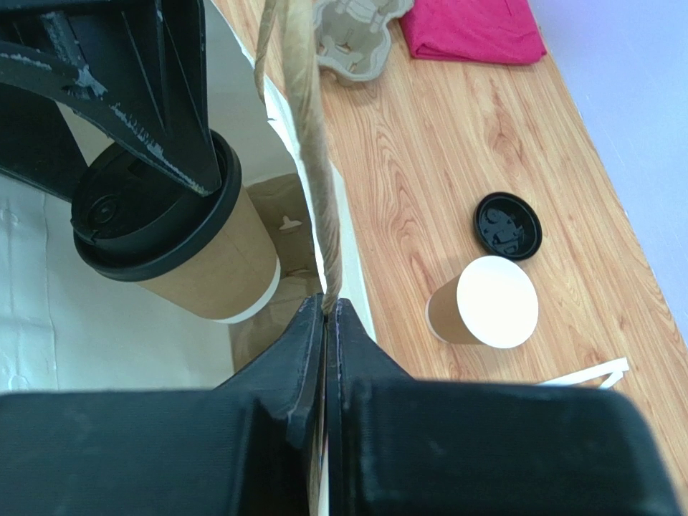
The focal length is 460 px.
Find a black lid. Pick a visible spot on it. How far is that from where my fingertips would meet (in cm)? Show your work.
Where the fingertips would meet: pixel (322, 309), depth ≈ 14.9 cm
Black lid: pixel (507, 223), depth ≈ 57.7 cm
Ahead = object depth - fingertip depth = 57.7 - 14.9 = 42.8 cm
Right of the fingertips ≈ 22.9 cm
Down from the fingertips ≈ -5.8 cm
Distance = √(ahead² + right² + down²) = √(42.8² + 22.9² + (-5.8)²) = 48.9 cm
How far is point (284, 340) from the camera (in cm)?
10.6
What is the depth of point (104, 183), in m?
0.221
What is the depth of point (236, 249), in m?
0.231
